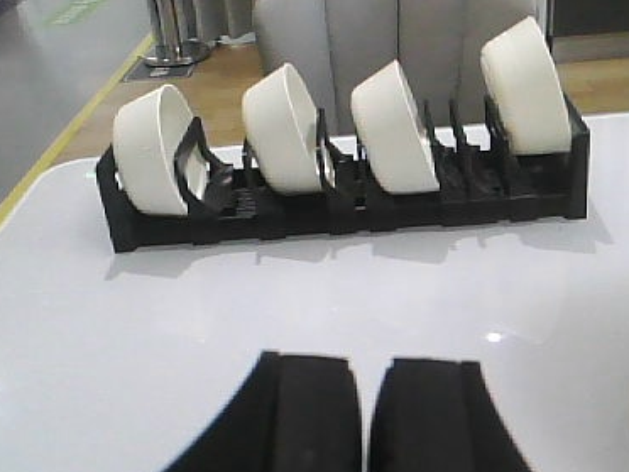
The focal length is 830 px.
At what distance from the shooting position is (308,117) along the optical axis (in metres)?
0.737

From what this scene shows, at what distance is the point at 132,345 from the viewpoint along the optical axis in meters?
0.595

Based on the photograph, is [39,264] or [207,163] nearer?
[39,264]

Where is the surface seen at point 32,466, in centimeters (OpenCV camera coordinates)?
(-16.3, 13.4, 49.8)

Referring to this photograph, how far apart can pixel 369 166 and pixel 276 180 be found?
0.081 m

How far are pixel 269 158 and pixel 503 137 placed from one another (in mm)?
198

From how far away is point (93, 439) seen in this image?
1.683 ft

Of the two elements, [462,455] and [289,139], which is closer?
[462,455]

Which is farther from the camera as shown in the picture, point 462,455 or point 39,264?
point 39,264

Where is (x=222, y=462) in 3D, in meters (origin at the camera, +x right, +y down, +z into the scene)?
(-0.010, 0.024, 0.089)

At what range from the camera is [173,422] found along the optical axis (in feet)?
1.701

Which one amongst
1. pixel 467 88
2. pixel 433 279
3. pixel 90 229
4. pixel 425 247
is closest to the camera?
pixel 433 279

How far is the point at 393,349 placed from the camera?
55.7cm

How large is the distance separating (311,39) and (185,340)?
948 millimetres

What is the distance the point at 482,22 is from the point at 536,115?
2.496ft

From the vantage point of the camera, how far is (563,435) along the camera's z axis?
0.467 m

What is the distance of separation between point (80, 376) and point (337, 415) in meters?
0.501

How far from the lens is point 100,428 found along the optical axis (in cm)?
52.0

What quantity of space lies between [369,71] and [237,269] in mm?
894

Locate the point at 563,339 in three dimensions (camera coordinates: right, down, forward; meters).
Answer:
(0.167, 0.069, 0.546)

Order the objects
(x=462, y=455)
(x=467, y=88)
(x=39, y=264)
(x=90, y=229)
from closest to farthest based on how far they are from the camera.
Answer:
(x=462, y=455) → (x=39, y=264) → (x=90, y=229) → (x=467, y=88)

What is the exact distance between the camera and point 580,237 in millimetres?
657

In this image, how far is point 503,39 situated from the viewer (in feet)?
2.228
